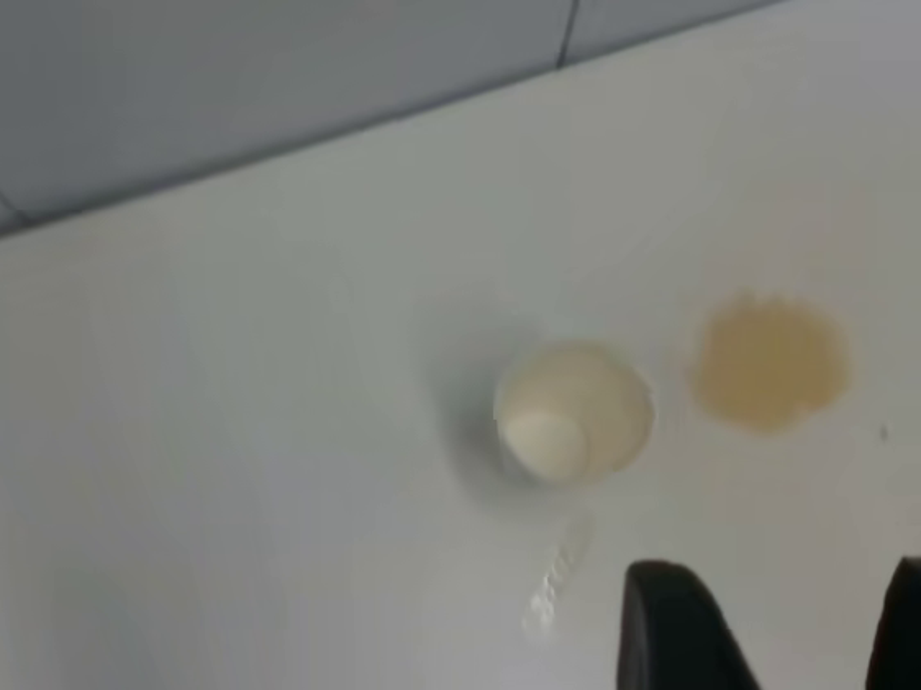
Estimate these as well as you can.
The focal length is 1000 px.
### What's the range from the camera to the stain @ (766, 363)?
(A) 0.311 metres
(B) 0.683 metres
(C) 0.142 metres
B

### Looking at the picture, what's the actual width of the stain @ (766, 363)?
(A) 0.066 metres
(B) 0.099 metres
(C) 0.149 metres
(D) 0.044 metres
B

